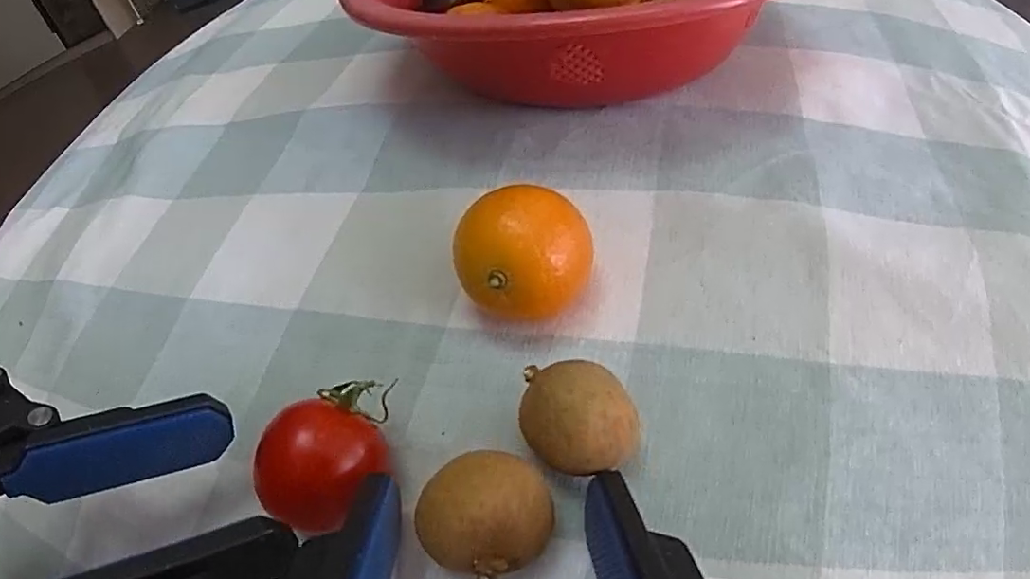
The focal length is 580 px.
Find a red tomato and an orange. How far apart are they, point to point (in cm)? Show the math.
Red tomato: pixel (320, 463), depth: about 12.0 cm
Orange: pixel (523, 264), depth: about 13.4 cm
Difference across the image: about 6.3 cm
Depth difference = 13.4 - 12.0 = 1.4 cm
Total distance = sqrt(difference across the image^2 + depth difference^2) = sqrt(6.3^2 + 1.4^2) = 6.5 cm
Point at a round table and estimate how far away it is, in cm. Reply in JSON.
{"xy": [960, 346], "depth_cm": 11.7}
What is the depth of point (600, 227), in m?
0.17
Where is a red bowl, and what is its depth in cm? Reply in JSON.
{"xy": [581, 62], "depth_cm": 16.6}
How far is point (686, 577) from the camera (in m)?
0.08
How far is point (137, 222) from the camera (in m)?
0.24
